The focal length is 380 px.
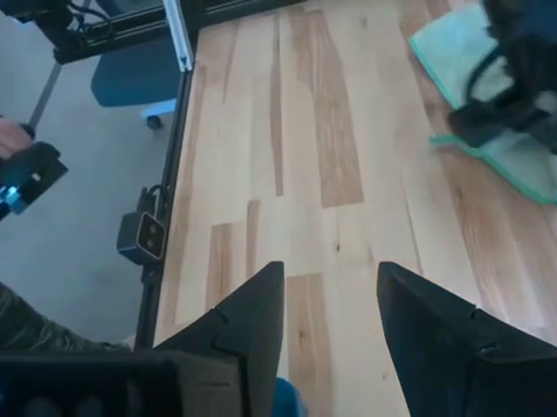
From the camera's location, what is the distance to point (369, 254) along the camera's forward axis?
1.223ft

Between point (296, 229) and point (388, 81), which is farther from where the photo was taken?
point (388, 81)

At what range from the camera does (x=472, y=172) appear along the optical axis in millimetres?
387

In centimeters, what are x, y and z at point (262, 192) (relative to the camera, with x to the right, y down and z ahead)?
(-1.8, -1.8, 44.7)

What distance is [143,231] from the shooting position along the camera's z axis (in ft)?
1.330

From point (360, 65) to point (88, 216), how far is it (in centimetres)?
148.3

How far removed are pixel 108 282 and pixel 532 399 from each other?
5.150 ft

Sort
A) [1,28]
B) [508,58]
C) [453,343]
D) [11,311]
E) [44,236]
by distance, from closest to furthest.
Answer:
[453,343], [508,58], [11,311], [44,236], [1,28]

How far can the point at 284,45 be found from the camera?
57.7 cm

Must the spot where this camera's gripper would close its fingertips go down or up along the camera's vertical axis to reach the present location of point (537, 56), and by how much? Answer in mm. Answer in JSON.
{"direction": "up", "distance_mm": 136}

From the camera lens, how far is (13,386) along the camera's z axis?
0.037 m

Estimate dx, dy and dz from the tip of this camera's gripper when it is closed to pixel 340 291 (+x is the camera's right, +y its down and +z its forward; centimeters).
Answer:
(4.5, 6.1, 25.4)

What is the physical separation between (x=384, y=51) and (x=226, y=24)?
0.942 feet

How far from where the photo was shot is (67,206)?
5.615 feet

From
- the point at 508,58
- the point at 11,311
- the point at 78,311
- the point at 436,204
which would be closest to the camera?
the point at 508,58

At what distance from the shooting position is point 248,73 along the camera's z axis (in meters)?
0.565

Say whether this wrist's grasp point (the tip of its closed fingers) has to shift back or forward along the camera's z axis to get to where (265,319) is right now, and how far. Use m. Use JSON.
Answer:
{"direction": "back", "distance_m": 0.033}

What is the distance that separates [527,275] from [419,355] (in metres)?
0.314

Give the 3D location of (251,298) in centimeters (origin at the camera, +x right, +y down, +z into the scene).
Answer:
(-0.6, 1.9, 8.0)

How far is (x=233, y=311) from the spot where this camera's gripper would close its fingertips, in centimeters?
4.2

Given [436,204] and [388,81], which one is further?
[388,81]

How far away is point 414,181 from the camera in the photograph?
40.0cm

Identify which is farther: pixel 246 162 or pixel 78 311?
pixel 78 311

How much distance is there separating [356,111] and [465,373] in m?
0.444

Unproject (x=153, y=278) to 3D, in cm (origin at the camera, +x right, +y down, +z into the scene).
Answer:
(-13.7, 7.7, 42.2)

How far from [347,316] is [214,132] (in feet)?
1.008

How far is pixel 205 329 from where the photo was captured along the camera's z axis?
0.219ft
